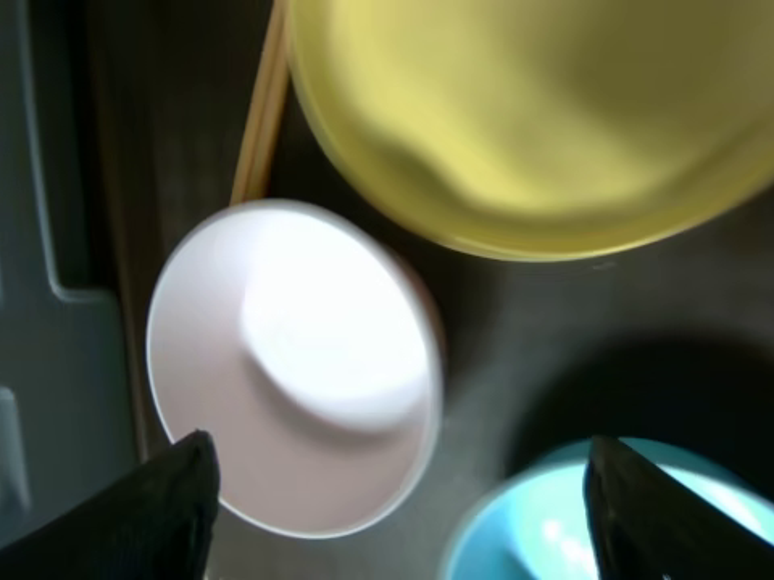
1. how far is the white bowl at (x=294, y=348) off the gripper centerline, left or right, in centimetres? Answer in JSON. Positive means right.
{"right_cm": -4.6}
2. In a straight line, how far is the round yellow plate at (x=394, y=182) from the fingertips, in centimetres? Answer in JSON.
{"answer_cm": 12.7}
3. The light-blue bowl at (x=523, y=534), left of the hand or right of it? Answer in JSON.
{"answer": "right"}
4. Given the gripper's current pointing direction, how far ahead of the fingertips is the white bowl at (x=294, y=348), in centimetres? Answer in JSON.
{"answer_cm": 12.9}
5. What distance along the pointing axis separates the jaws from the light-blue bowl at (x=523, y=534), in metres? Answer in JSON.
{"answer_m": 0.072}
